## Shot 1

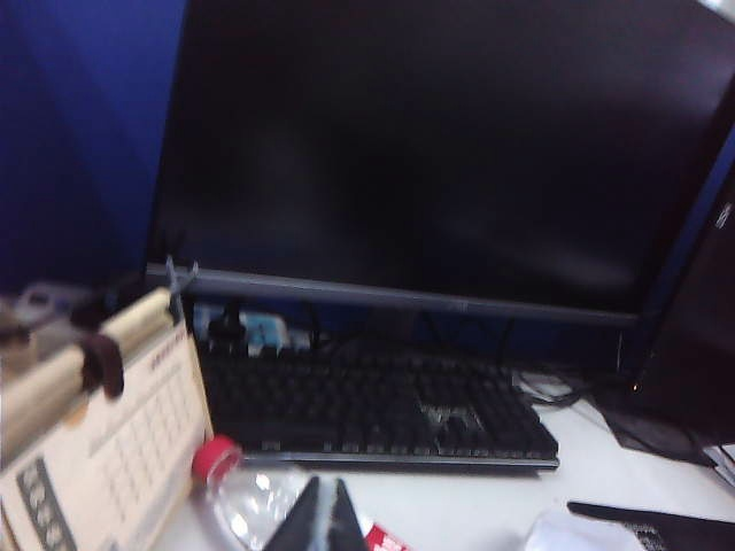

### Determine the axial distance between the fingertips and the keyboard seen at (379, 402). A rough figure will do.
0.33 meters

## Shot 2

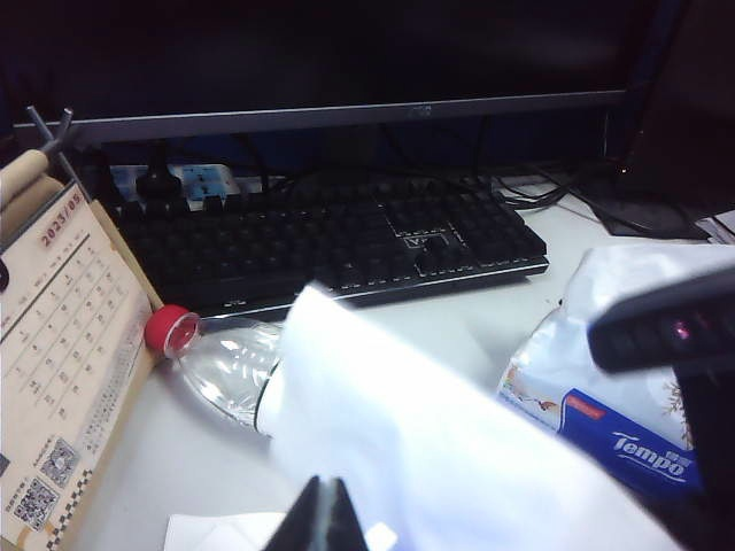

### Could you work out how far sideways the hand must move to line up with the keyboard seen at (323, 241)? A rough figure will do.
left 0.04 meters

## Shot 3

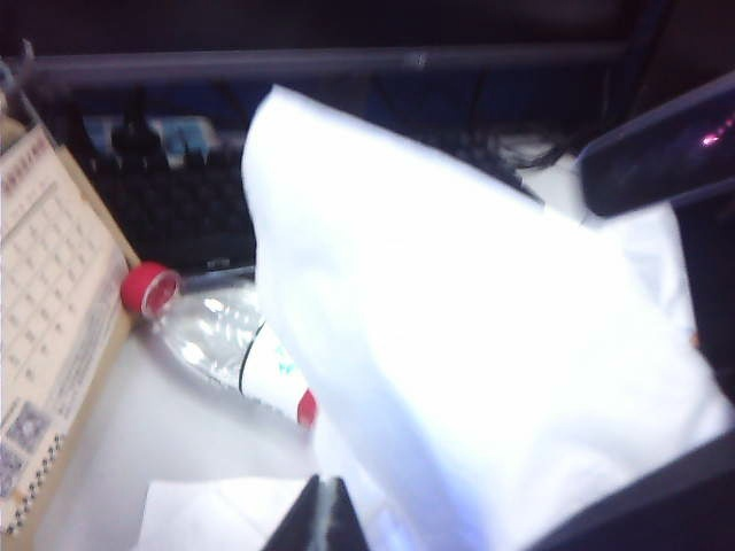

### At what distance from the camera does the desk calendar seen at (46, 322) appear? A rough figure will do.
0.26 meters

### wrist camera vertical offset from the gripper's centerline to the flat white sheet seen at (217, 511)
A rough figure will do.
down 0.15 meters

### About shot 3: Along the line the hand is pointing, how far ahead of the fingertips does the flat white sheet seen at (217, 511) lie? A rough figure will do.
0.11 meters

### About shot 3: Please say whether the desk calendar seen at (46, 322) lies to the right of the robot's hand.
no

